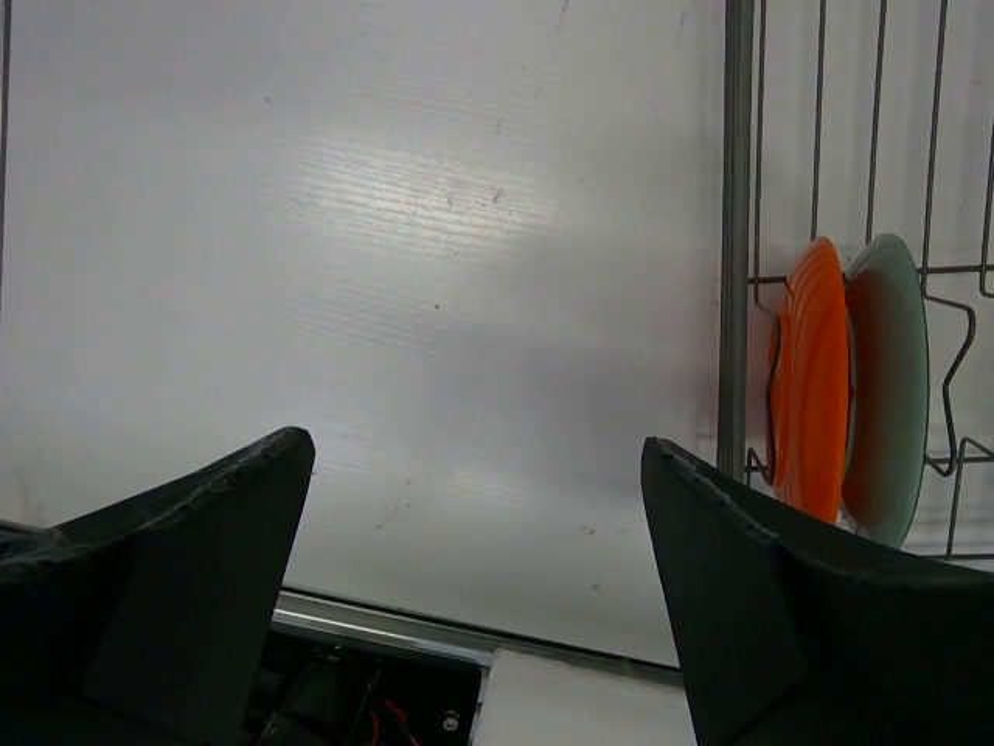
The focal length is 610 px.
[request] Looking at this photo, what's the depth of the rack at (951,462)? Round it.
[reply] 36 centimetres.
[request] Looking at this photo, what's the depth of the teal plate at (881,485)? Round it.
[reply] 23 centimetres.
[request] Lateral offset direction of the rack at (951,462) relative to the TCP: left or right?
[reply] Right.
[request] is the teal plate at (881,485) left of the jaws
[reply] No.
